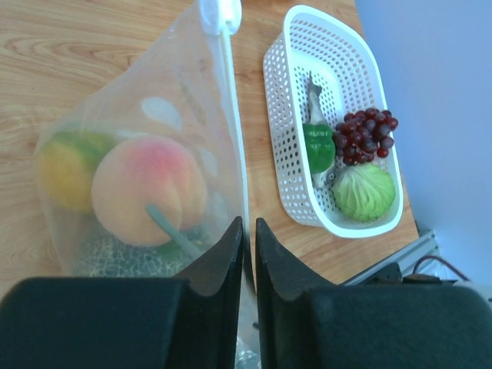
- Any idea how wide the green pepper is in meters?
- around 0.04 m
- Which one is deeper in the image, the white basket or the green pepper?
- the white basket
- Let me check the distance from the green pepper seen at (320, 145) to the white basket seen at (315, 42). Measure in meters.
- around 0.24 m
